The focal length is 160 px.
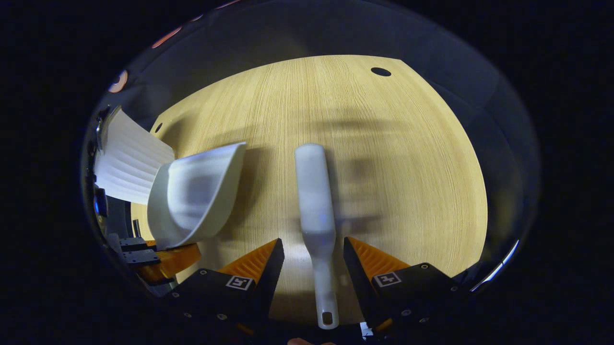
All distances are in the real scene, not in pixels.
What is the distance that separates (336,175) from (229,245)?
0.666 feet

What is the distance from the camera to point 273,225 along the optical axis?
196 mm

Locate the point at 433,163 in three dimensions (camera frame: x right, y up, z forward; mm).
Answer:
(207, 25, 190)

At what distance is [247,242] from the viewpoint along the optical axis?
0.19 m

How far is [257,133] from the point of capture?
250 millimetres

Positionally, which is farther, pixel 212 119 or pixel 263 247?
pixel 212 119

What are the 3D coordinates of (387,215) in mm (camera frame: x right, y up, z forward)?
(106, -60, 179)

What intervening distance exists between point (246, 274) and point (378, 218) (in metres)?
0.17

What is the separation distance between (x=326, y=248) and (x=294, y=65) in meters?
0.48

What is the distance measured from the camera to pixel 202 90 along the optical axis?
37.0 cm

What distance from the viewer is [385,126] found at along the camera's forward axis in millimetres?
222

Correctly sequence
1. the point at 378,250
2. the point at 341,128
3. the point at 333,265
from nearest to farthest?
the point at 378,250
the point at 333,265
the point at 341,128

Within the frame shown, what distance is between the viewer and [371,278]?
0.07 meters

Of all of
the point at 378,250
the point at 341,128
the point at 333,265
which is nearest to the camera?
the point at 378,250

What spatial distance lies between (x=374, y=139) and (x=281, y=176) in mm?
156

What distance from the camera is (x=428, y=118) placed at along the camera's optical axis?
217mm

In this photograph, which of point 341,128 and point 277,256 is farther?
point 341,128

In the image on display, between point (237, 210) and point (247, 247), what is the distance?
6.5 centimetres

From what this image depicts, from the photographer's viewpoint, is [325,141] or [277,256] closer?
[277,256]

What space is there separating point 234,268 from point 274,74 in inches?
17.72

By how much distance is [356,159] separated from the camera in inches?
8.27

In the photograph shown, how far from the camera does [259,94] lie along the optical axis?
291 mm

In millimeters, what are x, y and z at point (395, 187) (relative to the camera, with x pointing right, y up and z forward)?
(123, -18, 189)
